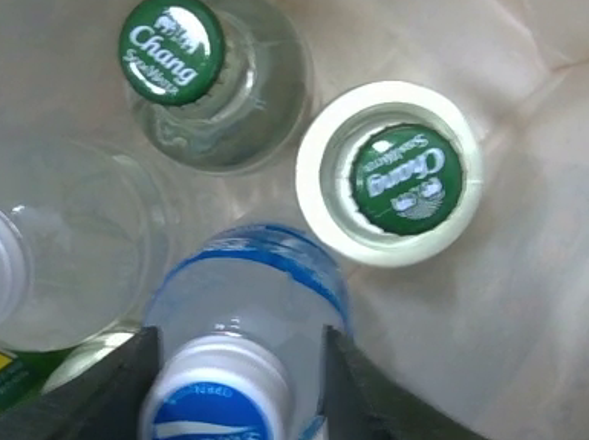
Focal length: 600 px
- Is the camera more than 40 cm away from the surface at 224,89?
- No
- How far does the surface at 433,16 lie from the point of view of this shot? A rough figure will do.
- 30 cm
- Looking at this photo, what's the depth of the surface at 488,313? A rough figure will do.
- 18 cm
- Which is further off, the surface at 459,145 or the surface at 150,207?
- The surface at 150,207
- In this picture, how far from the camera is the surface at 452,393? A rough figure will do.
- 17 cm
